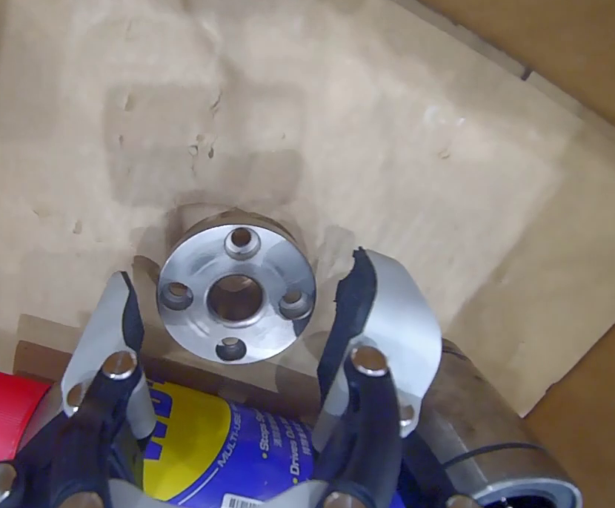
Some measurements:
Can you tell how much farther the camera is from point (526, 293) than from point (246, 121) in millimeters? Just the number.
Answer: 50
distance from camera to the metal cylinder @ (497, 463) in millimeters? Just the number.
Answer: 110
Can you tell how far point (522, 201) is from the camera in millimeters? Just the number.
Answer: 152
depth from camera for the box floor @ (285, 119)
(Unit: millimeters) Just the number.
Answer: 123
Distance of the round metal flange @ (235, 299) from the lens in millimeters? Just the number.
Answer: 126
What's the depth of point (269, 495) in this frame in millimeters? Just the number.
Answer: 118
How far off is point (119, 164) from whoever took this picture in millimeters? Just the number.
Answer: 116
